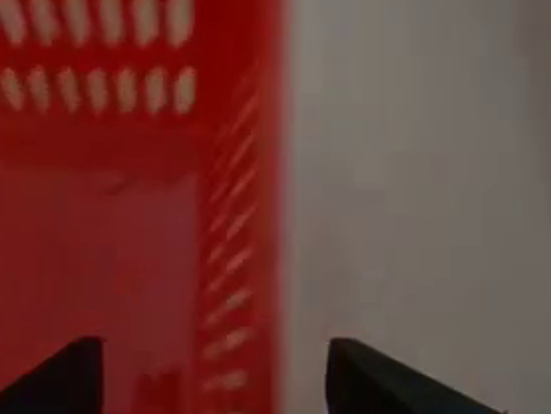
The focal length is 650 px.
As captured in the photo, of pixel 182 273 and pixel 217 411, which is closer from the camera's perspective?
pixel 217 411

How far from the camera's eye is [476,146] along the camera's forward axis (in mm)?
201

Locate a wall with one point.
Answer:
(247,355)

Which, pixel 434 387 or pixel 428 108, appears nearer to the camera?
pixel 434 387

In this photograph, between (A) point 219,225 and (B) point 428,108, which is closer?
(A) point 219,225

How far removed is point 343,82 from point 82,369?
138 mm

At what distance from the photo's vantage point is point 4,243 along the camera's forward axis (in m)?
0.170

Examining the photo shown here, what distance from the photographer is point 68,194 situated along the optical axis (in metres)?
0.176

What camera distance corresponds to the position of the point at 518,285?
0.619 feet

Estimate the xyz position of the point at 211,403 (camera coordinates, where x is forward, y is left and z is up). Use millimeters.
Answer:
(157, 16, -49)

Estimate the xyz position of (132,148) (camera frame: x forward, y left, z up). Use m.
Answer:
(0.181, 0.041, 0.017)

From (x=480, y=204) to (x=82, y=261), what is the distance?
0.114 meters

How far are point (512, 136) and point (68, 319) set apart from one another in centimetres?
13.8

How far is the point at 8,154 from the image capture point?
0.177 metres

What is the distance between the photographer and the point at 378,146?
0.197 metres

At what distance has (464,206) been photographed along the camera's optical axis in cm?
19.4

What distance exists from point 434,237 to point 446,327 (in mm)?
25

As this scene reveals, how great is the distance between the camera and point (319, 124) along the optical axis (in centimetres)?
19.7
